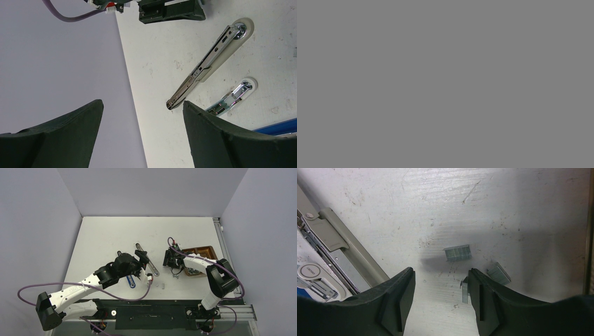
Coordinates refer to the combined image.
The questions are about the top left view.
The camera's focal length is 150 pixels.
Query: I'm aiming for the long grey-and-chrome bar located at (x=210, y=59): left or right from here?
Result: right
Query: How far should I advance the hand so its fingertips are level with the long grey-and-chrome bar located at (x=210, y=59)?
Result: 0.147 m
